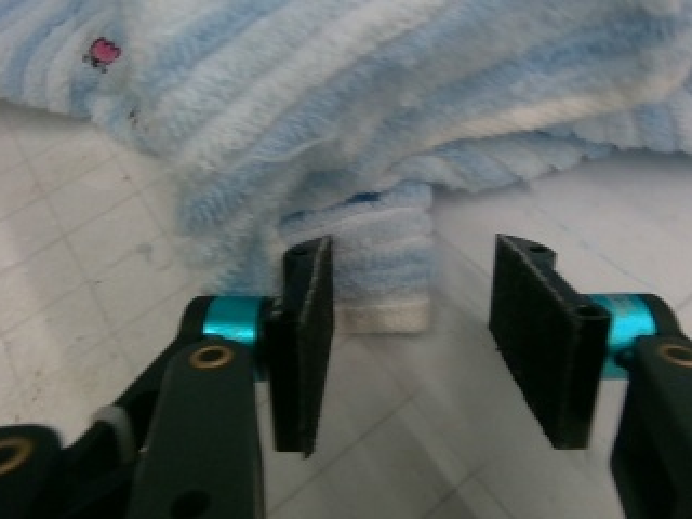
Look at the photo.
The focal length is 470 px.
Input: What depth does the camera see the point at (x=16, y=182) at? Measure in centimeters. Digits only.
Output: 15.2
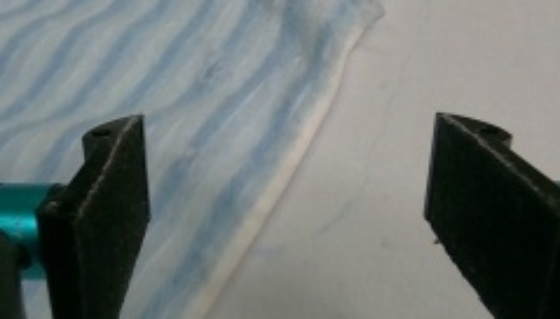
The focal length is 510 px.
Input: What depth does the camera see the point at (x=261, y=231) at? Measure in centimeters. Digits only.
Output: 16.0
